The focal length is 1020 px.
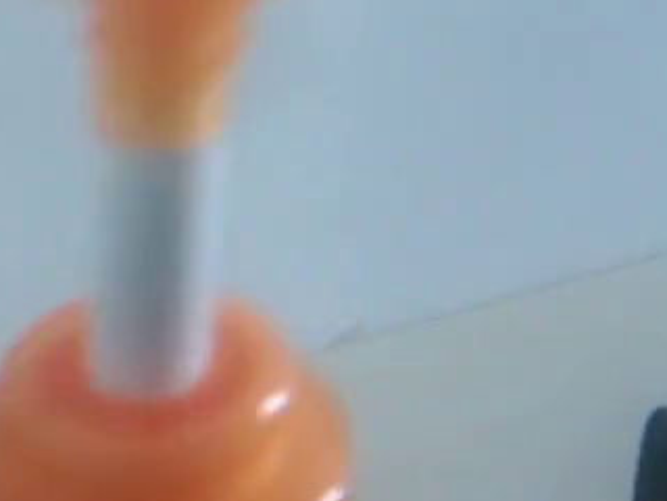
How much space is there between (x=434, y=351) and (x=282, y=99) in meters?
0.157

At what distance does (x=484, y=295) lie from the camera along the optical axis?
57.4cm

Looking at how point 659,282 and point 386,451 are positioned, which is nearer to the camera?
point 386,451

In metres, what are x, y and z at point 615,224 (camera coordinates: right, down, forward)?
(0.160, -0.015, 0.601)

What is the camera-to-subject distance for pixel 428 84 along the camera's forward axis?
1.618 ft

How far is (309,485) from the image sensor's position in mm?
436

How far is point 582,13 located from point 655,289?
0.529 ft

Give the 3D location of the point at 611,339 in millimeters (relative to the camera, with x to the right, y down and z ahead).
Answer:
(141, 45, 538)

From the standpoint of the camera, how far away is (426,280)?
0.548 m

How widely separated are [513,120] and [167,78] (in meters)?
0.193

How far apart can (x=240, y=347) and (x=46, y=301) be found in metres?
0.102

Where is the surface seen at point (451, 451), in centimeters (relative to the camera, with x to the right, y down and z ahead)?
(5.1, 8.8, 45.7)

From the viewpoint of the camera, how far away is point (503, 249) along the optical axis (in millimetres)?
566

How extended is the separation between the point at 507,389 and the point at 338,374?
0.081m

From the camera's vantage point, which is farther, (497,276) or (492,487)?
(497,276)

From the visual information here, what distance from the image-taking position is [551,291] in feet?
1.905

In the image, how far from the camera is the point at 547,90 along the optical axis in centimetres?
53.3

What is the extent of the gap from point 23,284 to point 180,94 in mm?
104

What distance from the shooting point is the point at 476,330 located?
1.787 feet

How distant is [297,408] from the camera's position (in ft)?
1.582
